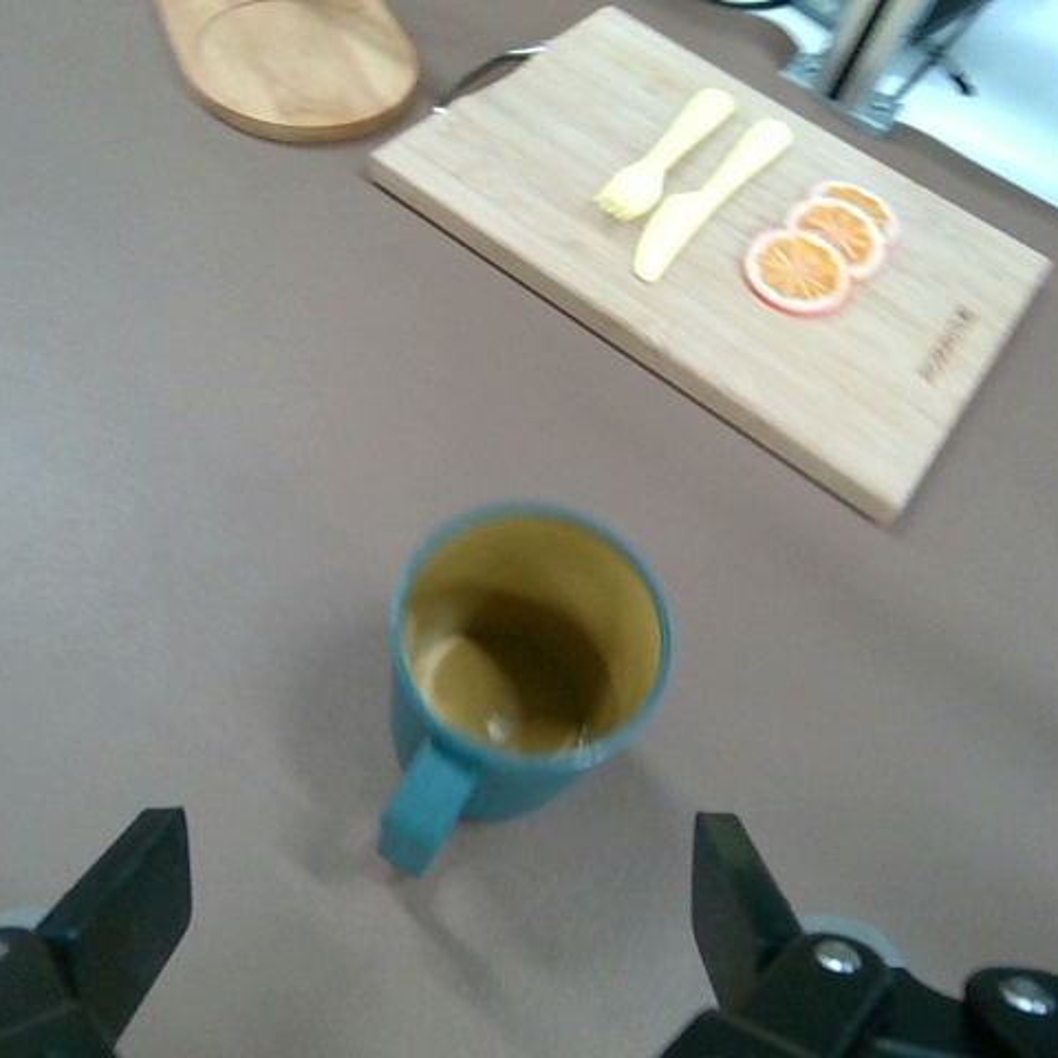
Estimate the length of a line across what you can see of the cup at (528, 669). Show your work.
Physical span ≈ 10.4 cm
Edges: (521, 813), (537, 505)
Span in pixels = sqrt((537 - 521)^2 + (813 - 505)^2) = 308 px
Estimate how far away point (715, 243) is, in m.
0.463
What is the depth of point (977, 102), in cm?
61.7
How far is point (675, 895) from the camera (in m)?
0.307
